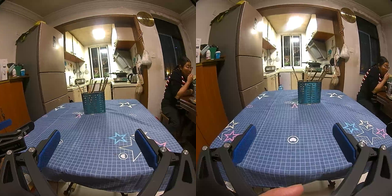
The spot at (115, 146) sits 0.3 m from the camera.
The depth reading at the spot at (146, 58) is 1.2 m.
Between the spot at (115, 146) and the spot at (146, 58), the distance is 1.4 m.
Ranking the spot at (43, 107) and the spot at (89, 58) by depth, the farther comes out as the spot at (89, 58).
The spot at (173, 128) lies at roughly 0.8 m from the camera.
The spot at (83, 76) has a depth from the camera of 3.6 m.
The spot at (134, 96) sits 1.7 m from the camera.
